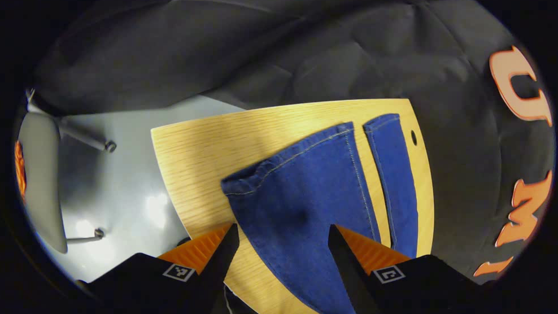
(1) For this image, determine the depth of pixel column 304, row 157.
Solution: It's 20.8cm away.
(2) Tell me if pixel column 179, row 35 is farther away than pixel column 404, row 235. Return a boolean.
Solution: false
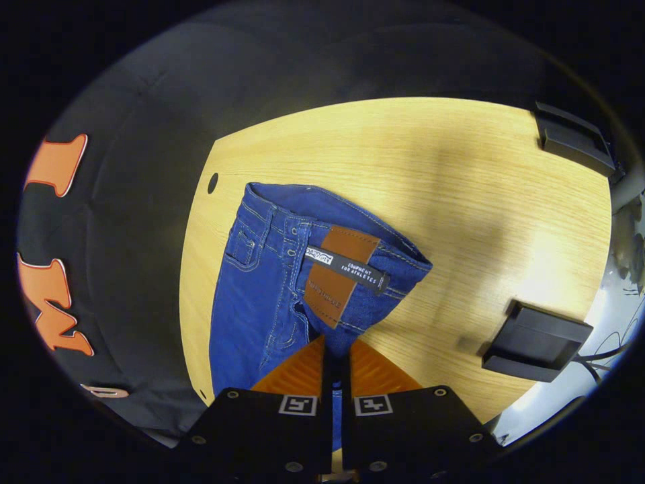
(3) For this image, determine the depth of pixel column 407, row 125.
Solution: It's 16.2cm away.
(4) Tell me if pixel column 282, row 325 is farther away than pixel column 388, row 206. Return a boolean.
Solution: true
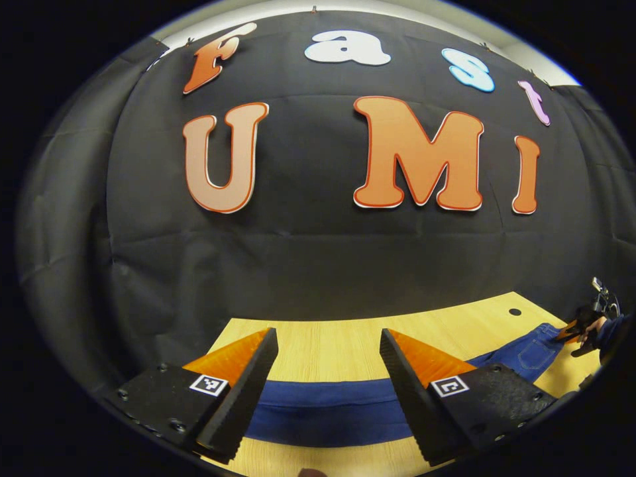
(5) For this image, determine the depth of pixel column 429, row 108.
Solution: It's 42.2cm away.
